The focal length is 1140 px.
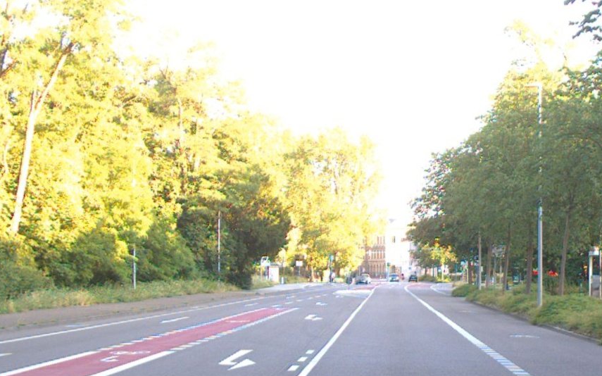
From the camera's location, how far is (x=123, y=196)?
6297 centimetres

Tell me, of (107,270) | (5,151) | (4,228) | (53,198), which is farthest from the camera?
(107,270)

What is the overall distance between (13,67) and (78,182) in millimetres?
11755

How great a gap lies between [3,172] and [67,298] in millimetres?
6359

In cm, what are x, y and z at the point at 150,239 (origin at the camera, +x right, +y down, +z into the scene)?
(-938, 314, 7257)

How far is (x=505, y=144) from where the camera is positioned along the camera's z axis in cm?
4811

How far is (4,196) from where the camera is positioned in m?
54.1

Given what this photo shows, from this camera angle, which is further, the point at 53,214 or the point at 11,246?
the point at 53,214

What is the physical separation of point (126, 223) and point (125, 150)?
386cm

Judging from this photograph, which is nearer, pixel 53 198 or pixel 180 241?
pixel 53 198

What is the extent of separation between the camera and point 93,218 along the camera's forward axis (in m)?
60.2

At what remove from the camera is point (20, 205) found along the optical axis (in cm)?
5423

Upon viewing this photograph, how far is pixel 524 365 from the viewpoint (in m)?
19.4

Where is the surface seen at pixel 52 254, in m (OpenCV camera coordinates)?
(-11.94, 3.10, 56.49)

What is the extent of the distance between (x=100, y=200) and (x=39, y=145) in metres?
4.92

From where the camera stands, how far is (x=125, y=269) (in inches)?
2561

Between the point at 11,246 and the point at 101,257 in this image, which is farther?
the point at 101,257

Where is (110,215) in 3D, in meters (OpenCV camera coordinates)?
(-10.58, 1.50, 65.09)

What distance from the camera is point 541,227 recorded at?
143 feet

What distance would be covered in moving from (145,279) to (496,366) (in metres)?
60.3

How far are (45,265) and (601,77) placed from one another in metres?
33.5

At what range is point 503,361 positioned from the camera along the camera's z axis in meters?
20.3

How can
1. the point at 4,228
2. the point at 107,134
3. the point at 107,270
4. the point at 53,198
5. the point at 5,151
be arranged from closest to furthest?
1. the point at 4,228
2. the point at 5,151
3. the point at 53,198
4. the point at 107,270
5. the point at 107,134
